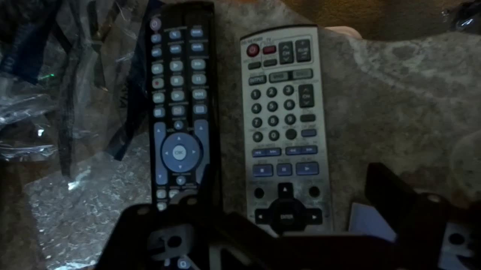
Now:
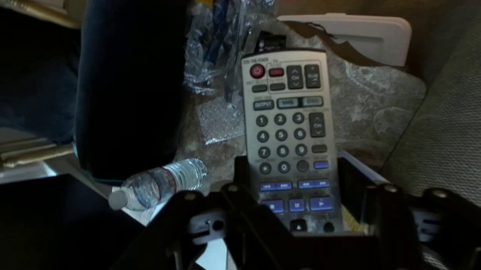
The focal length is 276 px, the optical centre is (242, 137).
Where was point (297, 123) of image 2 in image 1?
moved
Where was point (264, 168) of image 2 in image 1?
moved
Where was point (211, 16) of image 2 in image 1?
out of view
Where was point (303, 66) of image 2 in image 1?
moved
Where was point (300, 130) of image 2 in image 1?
moved
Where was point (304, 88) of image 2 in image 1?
moved
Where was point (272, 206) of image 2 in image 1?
moved
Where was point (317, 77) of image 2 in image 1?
moved
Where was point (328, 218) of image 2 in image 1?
moved
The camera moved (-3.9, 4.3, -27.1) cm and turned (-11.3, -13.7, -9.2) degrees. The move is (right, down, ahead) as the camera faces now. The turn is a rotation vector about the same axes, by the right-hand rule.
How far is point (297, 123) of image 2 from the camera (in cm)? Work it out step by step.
Same point in image 1: it moved, so can't triangulate
Depth ≈ 15.2 cm
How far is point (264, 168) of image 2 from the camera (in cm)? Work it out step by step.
Same point in image 1: it moved, so can't triangulate
Depth ≈ 15.0 cm
